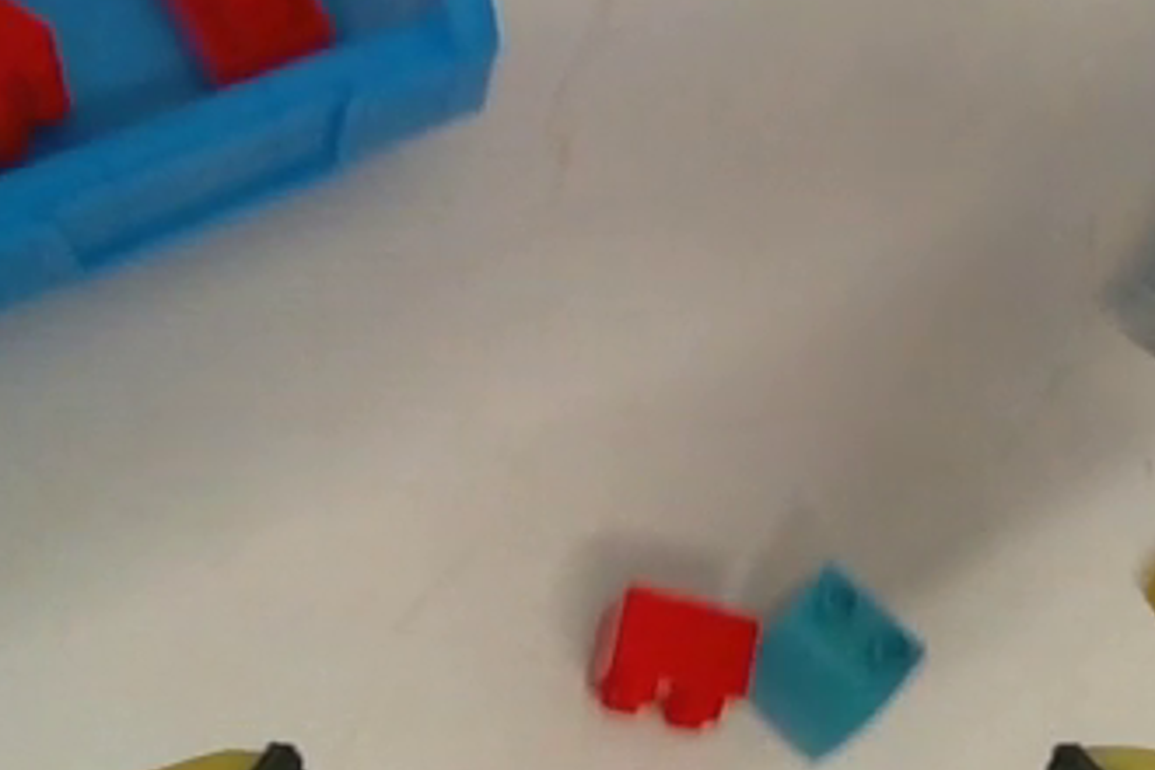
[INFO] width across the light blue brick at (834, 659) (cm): 3.8
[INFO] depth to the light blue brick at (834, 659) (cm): 31.9
